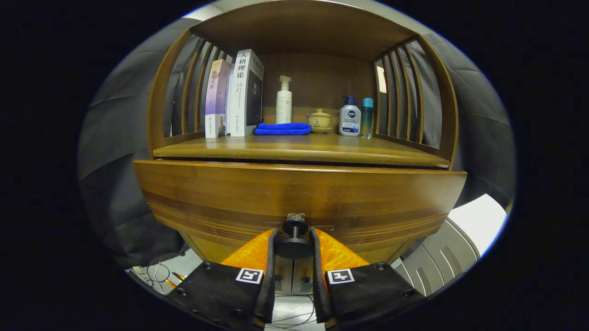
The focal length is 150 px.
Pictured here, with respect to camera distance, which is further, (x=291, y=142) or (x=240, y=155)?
(x=291, y=142)

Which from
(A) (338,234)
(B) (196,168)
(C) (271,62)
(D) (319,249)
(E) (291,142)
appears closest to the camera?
(D) (319,249)

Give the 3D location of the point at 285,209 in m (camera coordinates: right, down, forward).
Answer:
(-0.015, 0.047, 0.159)

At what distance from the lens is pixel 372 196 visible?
0.501 ft

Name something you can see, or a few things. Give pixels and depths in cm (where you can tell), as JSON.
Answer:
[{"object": "small lidded teacup", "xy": [319, 118], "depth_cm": 39.0}, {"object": "drawer knob", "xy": [293, 247], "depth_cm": 11.4}, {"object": "slatted wooden cabinet", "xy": [158, 105]}, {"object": "folded blue cloth", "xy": [282, 129], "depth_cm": 34.5}, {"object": "teal bottle", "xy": [367, 117], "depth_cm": 38.7}, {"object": "countertop", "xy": [299, 149], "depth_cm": 16.8}]

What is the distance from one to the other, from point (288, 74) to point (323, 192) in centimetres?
49.3

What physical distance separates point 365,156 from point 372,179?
0.109 ft

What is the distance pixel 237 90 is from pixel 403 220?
423mm

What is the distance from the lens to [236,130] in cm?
30.9

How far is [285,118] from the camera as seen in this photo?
386mm

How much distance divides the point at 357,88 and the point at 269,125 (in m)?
0.360

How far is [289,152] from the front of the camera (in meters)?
0.164

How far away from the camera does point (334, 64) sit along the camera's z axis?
394mm

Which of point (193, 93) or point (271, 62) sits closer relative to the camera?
point (193, 93)

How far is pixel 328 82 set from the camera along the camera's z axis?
0.428 meters

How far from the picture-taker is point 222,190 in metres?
0.154

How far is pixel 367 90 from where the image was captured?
426mm

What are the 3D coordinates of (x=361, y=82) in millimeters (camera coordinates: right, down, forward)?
(228, -366, 417)
